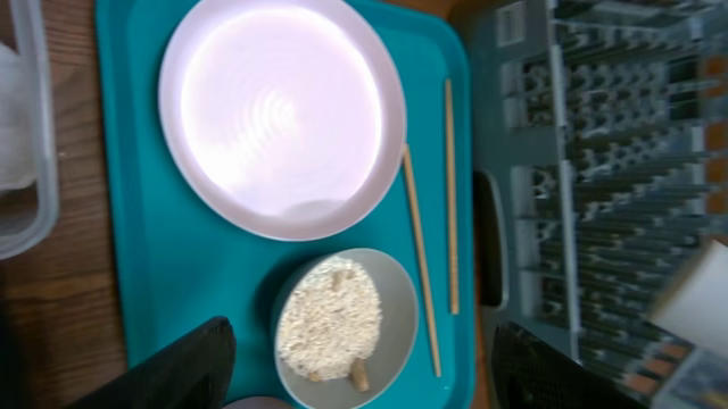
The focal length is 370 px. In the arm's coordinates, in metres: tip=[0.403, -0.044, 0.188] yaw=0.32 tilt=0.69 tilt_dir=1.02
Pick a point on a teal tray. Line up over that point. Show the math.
Teal tray: at (200, 270)
Where the gripper would land: (216, 244)
Offset right in the picture: about -0.010 m
Offset up in the picture: about -0.018 m
Picture right, in the arm's axes = (cos(yaw), sin(yaw)) = (cos(0.32), sin(0.32)) = (0.949, 0.315)
Picture up, in the arm's axes = (-sin(yaw), cos(yaw)) = (-0.315, 0.949)
Move = offset right * picture right + offset up * picture up = -0.010 * (0.949, 0.315) + (-0.018) * (-0.315, 0.949) = (-0.004, -0.020) m
New position = tip + move = (0.403, -0.044) + (-0.004, -0.020) = (0.399, -0.064) m
Length of the move = sqrt((-0.004)^2 + (-0.020)^2) = 0.02040 m
Lined up already (within 0.02 m)? 0.02040 >= 0.02, so no
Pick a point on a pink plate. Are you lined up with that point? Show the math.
Pink plate: at (281, 97)
Where the gripper would land: (216, 244)
Offset right in the picture: about 0.045 m
Offset up in the picture: about 0.107 m
Picture right, in the arm's axes = (cos(yaw), sin(yaw)) = (cos(0.32), sin(0.32)) = (0.949, 0.315)
Picture up, in the arm's axes = (-sin(yaw), cos(yaw)) = (-0.315, 0.949)
Move = offset right * picture right + offset up * picture up = 0.045 * (0.949, 0.315) + 0.107 * (-0.315, 0.949) = (0.009, 0.116) m
New position = tip + move = (0.403, -0.044) + (0.009, 0.116) = (0.412, 0.072) m
Length of the move = sqrt(0.009^2 + 0.116^2) = 0.116 m
Lined up (within 0.02 m)? 0.116 >= 0.02, so no
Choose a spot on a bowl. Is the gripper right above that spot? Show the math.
Bowl: at (395, 344)
Where the gripper would land: (216, 244)
Offset right in the picture: about 0.133 m
Offset up in the picture: about -0.087 m
Picture right, in the arm's axes = (cos(yaw), sin(yaw)) = (cos(0.32), sin(0.32)) = (0.949, 0.315)
Picture up, in the arm's axes = (-sin(yaw), cos(yaw)) = (-0.315, 0.949)
Move = offset right * picture right + offset up * picture up = 0.133 * (0.949, 0.315) + (-0.087) * (-0.315, 0.949) = (0.154, -0.041) m
New position = tip + move = (0.403, -0.044) + (0.154, -0.041) = (0.557, -0.085) m
Length of the move = sqrt(0.154^2 + (-0.041)^2) = 0.159 m
Lined up (within 0.02 m)? 0.159 >= 0.02, so no
